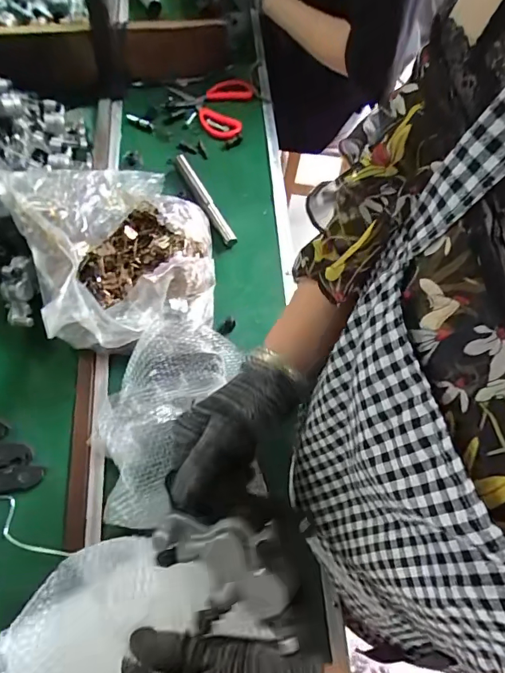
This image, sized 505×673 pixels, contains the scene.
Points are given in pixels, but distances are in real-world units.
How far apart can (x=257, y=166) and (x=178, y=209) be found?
0.193m

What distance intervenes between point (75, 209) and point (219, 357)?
0.265 m

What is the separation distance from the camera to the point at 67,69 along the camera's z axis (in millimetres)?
795

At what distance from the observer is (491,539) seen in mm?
181

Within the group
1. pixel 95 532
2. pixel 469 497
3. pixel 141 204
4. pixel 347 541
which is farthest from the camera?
pixel 141 204

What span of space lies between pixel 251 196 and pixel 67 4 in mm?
640

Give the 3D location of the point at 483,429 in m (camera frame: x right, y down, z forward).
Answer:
(0.102, 0.041, 0.193)

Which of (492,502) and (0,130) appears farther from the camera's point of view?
(0,130)

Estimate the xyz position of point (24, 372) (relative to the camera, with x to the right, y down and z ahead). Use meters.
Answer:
(-0.301, 0.047, 0.581)

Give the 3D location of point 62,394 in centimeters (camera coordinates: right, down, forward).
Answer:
(-24.3, 7.4, 56.1)

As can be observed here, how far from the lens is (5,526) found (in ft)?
1.638

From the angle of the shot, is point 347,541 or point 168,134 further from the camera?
point 168,134

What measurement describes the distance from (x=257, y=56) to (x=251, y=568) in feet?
2.834

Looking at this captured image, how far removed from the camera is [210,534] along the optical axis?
29.2 cm

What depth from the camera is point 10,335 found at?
60.3 centimetres

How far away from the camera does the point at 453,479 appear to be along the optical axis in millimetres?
195

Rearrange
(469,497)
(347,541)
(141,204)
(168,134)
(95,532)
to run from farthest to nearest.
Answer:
(168,134) > (141,204) > (95,532) > (347,541) > (469,497)

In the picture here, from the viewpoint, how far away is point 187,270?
0.554m

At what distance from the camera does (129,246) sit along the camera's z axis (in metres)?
0.587

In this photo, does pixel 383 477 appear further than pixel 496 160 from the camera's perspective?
Yes

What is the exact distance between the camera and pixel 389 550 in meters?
0.261

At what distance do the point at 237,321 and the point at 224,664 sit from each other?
41.5 centimetres

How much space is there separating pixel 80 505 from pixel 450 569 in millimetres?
427
